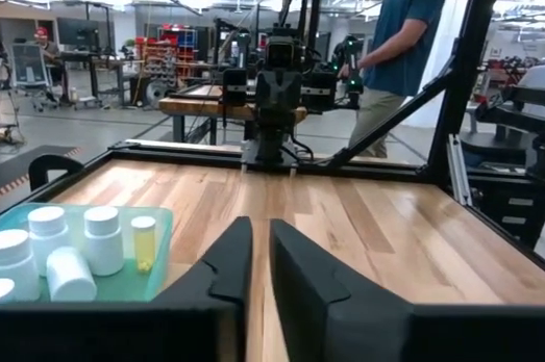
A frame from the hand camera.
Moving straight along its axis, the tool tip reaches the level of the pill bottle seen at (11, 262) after 17 cm.
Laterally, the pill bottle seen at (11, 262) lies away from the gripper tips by 22 cm left.
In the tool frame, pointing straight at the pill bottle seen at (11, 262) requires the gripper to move down.
